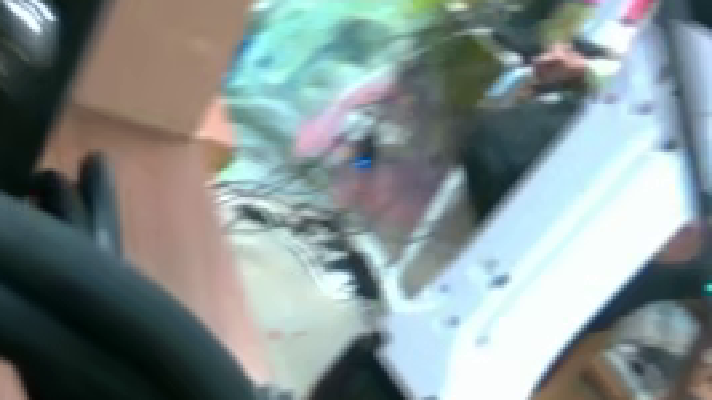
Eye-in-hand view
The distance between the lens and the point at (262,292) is 2.3 m.
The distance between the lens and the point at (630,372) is 2.3 m.
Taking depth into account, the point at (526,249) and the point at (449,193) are 2.2 m apart.
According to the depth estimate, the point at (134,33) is 0.8 m from the camera.
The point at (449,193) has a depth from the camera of 2.6 m.
